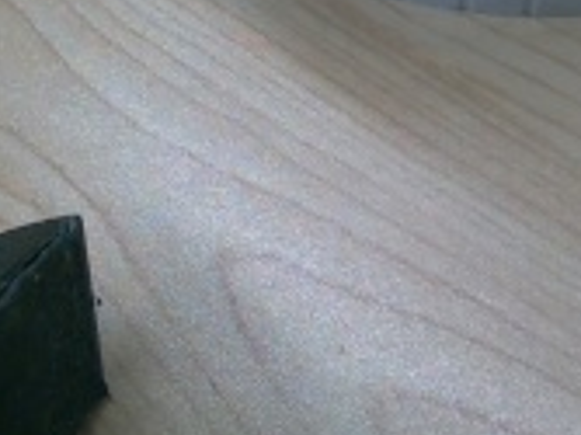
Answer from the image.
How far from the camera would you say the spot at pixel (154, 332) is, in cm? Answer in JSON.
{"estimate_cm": 10.2}
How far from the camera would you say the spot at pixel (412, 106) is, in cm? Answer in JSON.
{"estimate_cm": 11.2}
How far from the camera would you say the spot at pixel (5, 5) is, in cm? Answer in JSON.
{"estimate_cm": 13.0}
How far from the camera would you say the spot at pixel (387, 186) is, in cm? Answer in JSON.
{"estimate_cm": 10.7}
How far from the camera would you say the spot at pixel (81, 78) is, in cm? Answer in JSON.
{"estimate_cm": 12.2}
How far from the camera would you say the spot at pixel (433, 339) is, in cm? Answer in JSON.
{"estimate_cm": 9.6}
